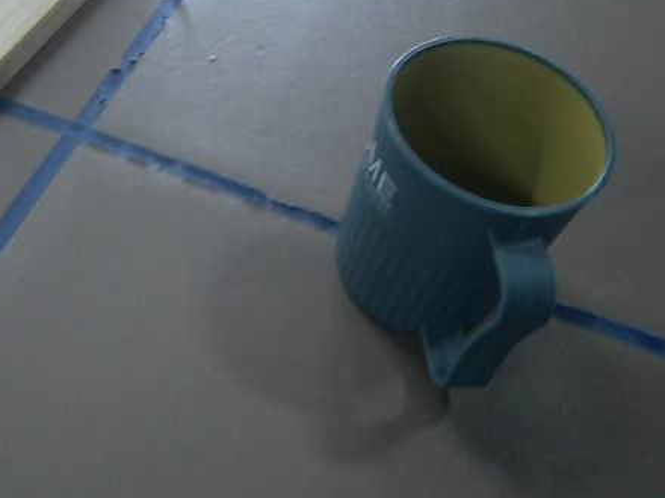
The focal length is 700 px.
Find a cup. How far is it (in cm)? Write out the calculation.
Position in the image: (491, 145)
Endpoints: (411, 333), (530, 51)
Apparent size = √((530 - 411)² + (333 - 51)²) = 306 px
Real size ≈ 12.0 cm
Distance from the camera = focal length × real size / apparent size = 700 × 12.0 / 306 = 27.5 cm
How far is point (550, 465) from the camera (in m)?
0.27
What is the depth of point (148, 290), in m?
0.30
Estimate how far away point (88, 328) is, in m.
0.28
